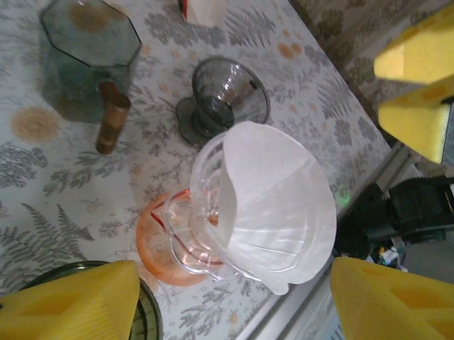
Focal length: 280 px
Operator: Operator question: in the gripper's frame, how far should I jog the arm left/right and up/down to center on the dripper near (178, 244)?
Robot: Left by 43 millimetres and down by 78 millimetres.
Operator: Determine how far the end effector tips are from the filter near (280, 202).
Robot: 132 millimetres.
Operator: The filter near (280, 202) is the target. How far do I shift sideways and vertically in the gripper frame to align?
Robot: Right by 38 millimetres and down by 47 millimetres.
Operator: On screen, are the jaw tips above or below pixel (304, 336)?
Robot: Above.
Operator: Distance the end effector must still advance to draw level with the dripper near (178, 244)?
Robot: 103 millimetres.
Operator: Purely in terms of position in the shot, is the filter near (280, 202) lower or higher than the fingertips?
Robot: Higher.
